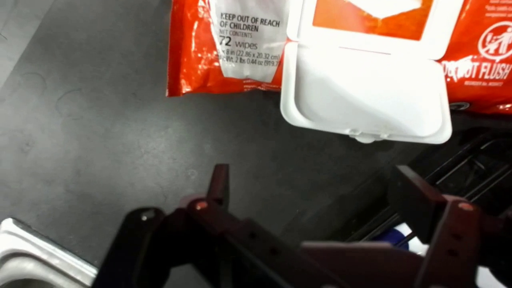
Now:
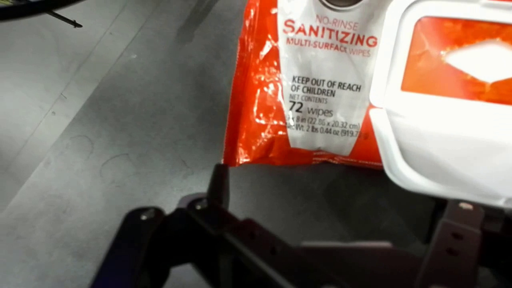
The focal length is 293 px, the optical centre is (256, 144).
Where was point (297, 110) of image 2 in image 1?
[226, 44]
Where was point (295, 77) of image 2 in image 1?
[223, 13]
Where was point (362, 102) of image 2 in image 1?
[281, 36]
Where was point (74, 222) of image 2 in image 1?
[38, 153]
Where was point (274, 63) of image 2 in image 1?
[205, 1]
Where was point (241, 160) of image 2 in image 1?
[183, 90]
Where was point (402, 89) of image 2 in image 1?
[313, 24]
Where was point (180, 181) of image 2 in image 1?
[133, 112]
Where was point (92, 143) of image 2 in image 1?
[44, 79]
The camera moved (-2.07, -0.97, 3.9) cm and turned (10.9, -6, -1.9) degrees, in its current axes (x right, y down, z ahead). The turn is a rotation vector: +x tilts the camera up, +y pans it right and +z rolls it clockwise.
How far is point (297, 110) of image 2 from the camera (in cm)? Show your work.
Match in image 1: (226, 44)
Lens distortion: small
With the camera's turn undone = (226, 44) rotated by (-10.9, 6, 1.9) degrees = (260, 103)
Parallax in x = 260 − 297 = -37 px
Pixels from centre = 260 − 256 = 4 px
Depth = (focal length × move right − pixels from centre × move ahead) ÷ parallax = (293 × (-2.07) − 4 × 3.9) ÷ (-37) = (-606.51 − 15.6) ÷ (-37) = -622.11 ÷ (-37) = 16.8 cm
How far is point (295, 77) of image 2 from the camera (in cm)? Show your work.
Match in image 1: (223, 13)
Lens distortion: small
With the camera's turn undone = (223, 13) rotated by (-10.9, 6, 1.9) degrees = (258, 75)
Parallax in x = 258 − 295 = -37 px
Pixels from centre = 258 − 256 = 2 px
Depth = (focal length × move right − pixels from centre × move ahead) ÷ parallax = (293 × (-2.07) − 2 × 3.9) ÷ (-37) = (-606.51 − 7.8) ÷ (-37) = -614.31 ÷ (-37) = 16.6 cm
